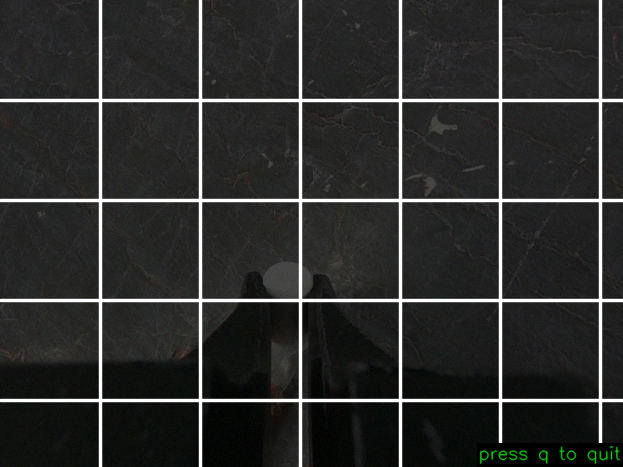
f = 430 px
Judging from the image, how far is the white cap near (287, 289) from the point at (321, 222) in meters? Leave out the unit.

0.061

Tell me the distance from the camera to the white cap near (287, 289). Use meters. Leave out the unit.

0.125

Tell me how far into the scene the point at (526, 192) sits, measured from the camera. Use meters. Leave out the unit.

0.156

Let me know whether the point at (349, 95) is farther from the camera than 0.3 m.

no

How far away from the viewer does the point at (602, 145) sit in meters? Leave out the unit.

0.151

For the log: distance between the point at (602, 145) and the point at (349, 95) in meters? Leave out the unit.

0.099

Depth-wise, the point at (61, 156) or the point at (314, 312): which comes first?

point at (314, 312)

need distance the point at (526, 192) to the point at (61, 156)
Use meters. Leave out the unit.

0.249

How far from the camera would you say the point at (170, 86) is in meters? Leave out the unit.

0.229

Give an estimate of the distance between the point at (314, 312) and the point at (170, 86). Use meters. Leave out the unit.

0.176

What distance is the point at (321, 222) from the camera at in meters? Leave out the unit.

0.182

